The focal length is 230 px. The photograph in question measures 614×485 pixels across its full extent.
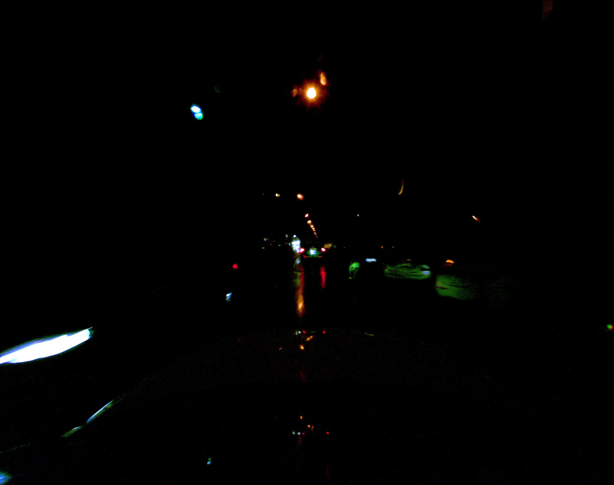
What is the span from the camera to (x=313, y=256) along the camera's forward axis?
17.2m

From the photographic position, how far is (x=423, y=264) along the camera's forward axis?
644 centimetres

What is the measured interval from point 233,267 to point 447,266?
200 inches

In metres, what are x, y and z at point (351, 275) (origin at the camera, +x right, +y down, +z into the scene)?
(1.57, 1.32, 8.93)

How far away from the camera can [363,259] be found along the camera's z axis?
9.93 metres

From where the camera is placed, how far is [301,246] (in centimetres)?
1727

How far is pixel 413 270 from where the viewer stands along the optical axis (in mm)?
6608

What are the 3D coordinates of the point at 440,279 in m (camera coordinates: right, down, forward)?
(2.61, 0.76, 4.63)

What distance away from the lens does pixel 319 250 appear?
1722 cm

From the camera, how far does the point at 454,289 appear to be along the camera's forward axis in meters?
4.36

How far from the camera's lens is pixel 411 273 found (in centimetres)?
658

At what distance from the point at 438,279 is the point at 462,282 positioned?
46cm

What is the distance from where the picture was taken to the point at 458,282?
14.2ft

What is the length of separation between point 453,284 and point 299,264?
11156 mm

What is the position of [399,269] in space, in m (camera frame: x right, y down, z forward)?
(2.67, 0.86, 6.99)
